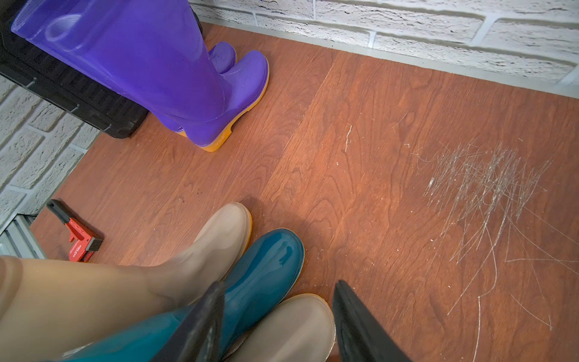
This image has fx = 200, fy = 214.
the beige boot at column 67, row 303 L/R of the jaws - left
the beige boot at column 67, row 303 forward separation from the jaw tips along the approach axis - 4.4cm
